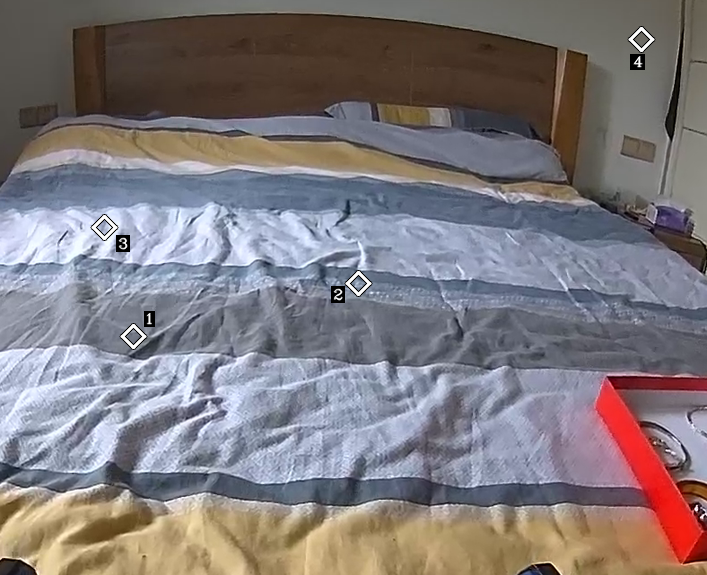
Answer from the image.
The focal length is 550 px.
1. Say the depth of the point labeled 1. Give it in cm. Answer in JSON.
{"estimate_cm": 55.6}
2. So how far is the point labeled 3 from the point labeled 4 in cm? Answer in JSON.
{"estimate_cm": 211.9}
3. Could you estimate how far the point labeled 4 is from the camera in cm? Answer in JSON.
{"estimate_cm": 189.0}
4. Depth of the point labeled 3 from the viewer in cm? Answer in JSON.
{"estimate_cm": 92.1}
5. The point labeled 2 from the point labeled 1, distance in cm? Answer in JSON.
{"estimate_cm": 31.7}
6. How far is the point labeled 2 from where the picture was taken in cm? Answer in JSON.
{"estimate_cm": 75.5}
